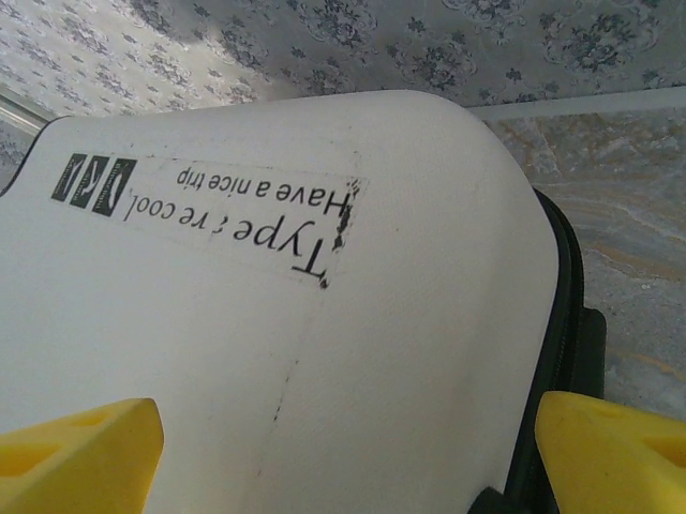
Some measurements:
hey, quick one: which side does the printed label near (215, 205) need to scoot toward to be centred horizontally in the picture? Right
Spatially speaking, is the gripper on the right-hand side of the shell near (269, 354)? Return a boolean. True
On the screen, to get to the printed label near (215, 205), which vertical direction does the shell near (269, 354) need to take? Up
